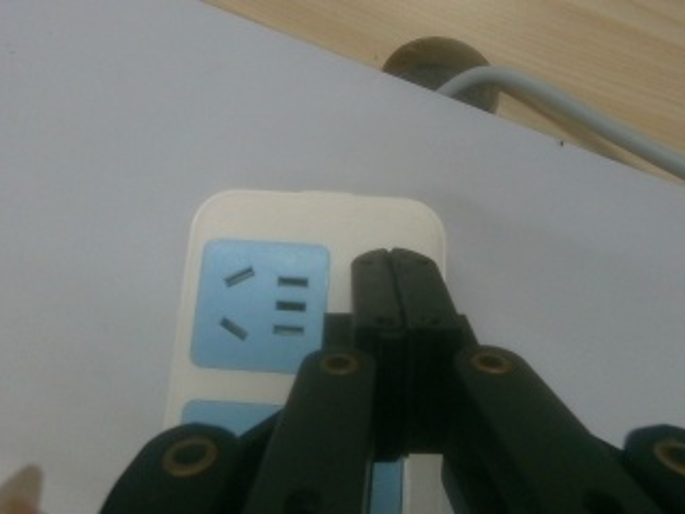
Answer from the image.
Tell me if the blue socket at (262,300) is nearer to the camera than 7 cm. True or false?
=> False.
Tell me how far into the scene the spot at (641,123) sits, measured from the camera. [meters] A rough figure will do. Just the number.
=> 0.18
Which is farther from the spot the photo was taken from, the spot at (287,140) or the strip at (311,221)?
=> spot at (287,140)
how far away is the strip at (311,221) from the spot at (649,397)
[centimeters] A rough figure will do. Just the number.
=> 12
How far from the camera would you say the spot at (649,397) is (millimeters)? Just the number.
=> 146
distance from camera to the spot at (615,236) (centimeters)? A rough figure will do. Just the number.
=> 16
